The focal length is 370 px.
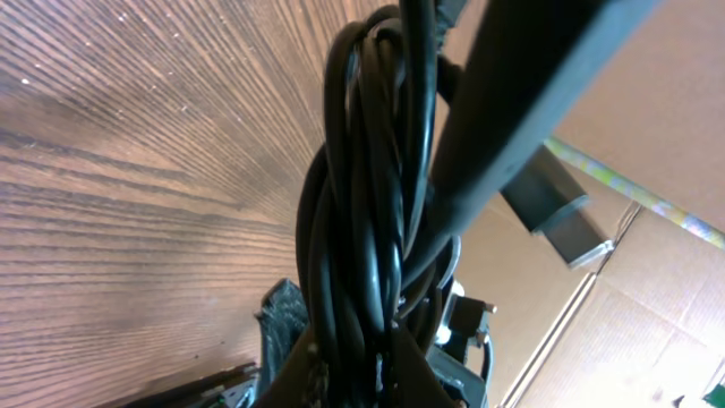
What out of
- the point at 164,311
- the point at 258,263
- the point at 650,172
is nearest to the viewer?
the point at 164,311

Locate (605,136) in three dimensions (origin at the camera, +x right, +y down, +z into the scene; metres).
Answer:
(0.532, -0.150, 0.803)

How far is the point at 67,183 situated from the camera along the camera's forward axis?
16.6cm

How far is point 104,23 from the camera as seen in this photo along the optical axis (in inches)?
5.57

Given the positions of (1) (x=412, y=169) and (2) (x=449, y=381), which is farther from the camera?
(2) (x=449, y=381)

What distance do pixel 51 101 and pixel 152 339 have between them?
0.220m

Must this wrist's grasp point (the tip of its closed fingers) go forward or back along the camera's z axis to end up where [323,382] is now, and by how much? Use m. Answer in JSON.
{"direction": "back", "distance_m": 0.030}

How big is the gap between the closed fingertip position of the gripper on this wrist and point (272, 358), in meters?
0.074

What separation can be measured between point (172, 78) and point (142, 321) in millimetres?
189

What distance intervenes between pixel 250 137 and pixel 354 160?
192mm

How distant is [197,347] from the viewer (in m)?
0.372

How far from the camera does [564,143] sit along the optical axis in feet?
3.082

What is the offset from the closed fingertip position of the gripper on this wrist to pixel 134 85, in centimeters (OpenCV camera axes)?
(-10.3, -8.7, 7.0)

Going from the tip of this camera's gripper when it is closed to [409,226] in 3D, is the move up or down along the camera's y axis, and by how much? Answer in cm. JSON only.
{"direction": "up", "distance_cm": 2.9}

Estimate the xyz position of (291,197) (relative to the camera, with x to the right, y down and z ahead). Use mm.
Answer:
(-69, -7, 353)

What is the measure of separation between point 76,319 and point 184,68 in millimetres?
163

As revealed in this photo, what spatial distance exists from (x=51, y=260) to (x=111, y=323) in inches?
3.30

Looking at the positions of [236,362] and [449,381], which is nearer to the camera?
[449,381]

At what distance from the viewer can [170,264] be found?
0.260m

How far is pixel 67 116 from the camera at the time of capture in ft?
0.491

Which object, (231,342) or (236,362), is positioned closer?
(231,342)

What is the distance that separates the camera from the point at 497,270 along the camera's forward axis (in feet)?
3.021

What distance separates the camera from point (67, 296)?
202 millimetres

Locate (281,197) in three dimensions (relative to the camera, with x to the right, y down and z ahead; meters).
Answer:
(-0.075, -0.006, 0.336)

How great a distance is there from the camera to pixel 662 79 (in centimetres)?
59.5

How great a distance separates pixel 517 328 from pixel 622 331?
0.232 meters

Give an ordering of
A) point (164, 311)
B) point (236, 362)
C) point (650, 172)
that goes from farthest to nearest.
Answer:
point (650, 172) > point (236, 362) > point (164, 311)
